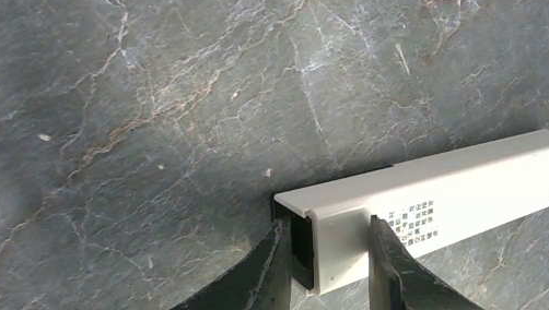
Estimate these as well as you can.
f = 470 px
- How far does point (139, 83) lie from the point of view of this shot?
- ~130 mm
- How far does point (396, 255) lie from the point of view of this shot?
- ~107 mm
- How far does point (252, 31) lie from the point of view of this shot?
- ~141 mm
- How far does point (186, 132) lie from the point of view of this shot?
- ~139 mm
- How far does point (269, 79) lie from the point of view of this shot?
- ~147 mm
- How far does point (544, 198) lie from the point of view of this shot?
- ~188 mm
- Let me know the depth of point (41, 185).
- ~125 mm
